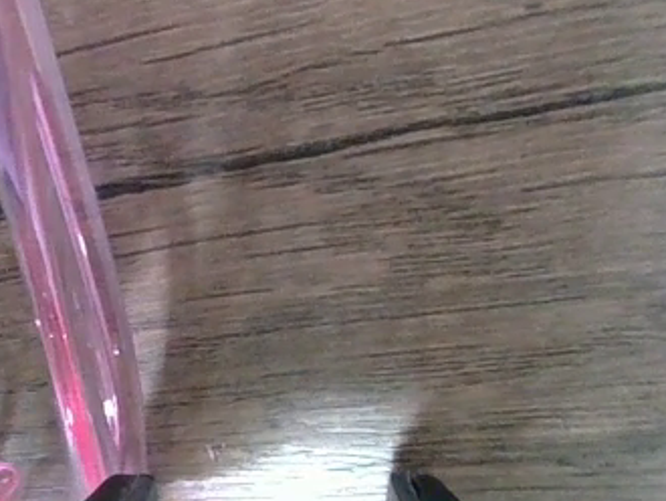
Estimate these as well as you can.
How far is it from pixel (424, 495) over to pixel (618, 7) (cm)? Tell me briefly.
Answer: A string stretched from pixel (424, 495) to pixel (618, 7) would measure 5.3 cm.
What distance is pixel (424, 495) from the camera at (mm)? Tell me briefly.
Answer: The range from the camera to pixel (424, 495) is 87 mm.
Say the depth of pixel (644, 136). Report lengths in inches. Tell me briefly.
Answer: The distance between the lens and pixel (644, 136) is 3.0 in.
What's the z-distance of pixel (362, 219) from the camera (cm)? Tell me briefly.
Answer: Pixel (362, 219) lies at roughly 8.4 cm from the camera.
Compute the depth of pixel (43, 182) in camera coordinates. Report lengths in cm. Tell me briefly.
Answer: Looking through the camera, pixel (43, 182) is about 8.6 cm away.
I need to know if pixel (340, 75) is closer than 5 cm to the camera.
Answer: No
